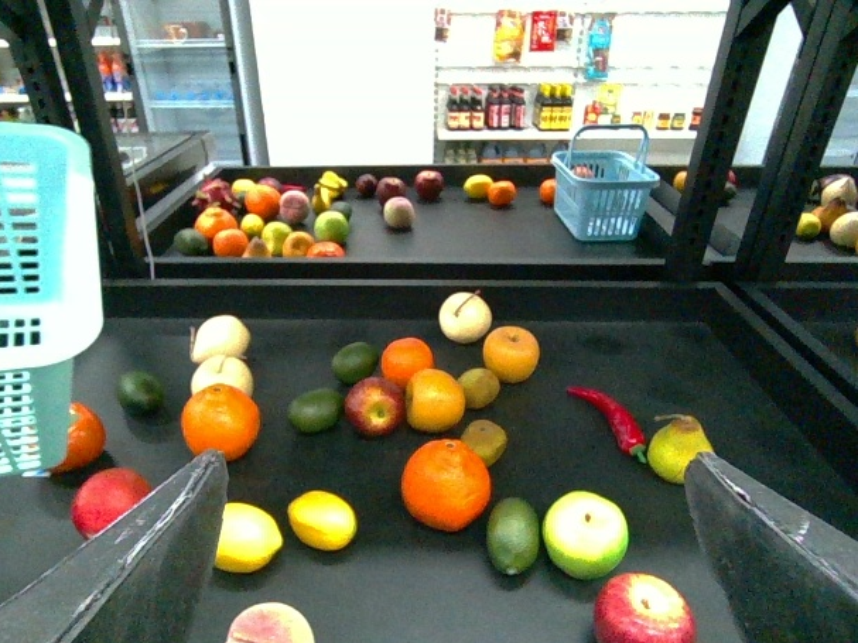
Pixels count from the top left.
how far should the hand go to the side and up or down to be in front of the red apple

Right by 7.3 inches, down by 13.8 inches.

How much distance separates the camera from the red apple?

17.7 inches.

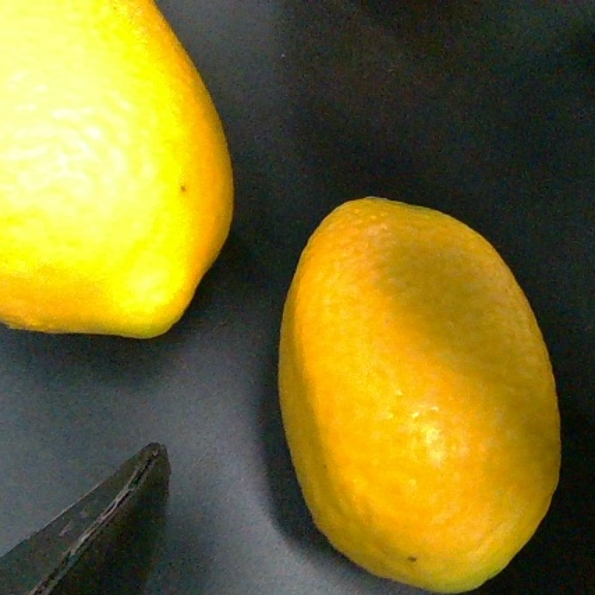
how far should the hand go to the side and up or down to be in front of the golden lemon seen at 422,397

Right by 0.2 inches, up by 0.7 inches.

How much distance separates the camera from the pale lemon seen at 55,155?

3.4 inches.

